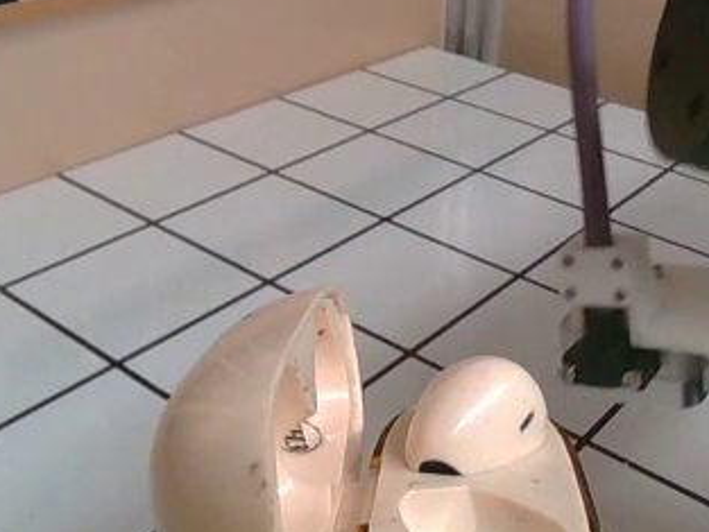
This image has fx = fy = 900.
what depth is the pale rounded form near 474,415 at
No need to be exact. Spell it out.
Ninety-three millimetres.
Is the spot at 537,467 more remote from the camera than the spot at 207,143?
No.
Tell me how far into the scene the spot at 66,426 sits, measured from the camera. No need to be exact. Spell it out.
Four hundred two millimetres.
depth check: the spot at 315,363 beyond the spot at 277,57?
No.
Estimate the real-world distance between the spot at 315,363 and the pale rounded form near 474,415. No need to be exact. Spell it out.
Nineteen millimetres.
